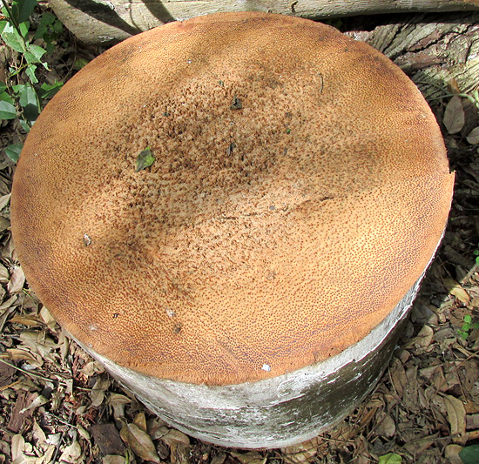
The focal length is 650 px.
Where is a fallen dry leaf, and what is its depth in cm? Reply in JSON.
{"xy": [455, 418], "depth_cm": 85.6}
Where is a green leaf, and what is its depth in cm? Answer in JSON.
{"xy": [30, 103], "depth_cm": 87.4}
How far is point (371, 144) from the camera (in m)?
0.649
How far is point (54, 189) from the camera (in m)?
0.664
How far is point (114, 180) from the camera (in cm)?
65.3
